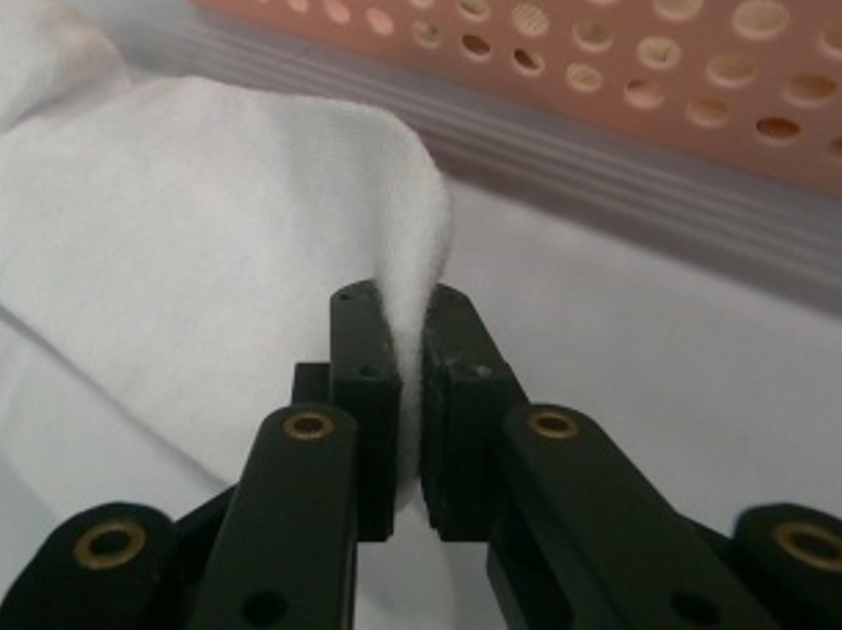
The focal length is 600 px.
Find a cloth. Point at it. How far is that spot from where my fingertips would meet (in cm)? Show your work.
Where the fingertips would meet: at (392, 334), depth ≈ 11.2 cm
Cloth: at (147, 221), depth ≈ 16.2 cm
Ahead = object depth - fingertip depth = 16.2 - 11.2 = 5.0 cm
Right of the fingertips ≈ -6.2 cm
Down from the fingertips ≈ -2.8 cm
Total distance = √(ahead² + right² + down²) = √(5.0² + (-6.2)² + (-2.8)²) = 8.4 cm
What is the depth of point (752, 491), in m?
0.136
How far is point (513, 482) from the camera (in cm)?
6.8
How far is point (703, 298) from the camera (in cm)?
15.2
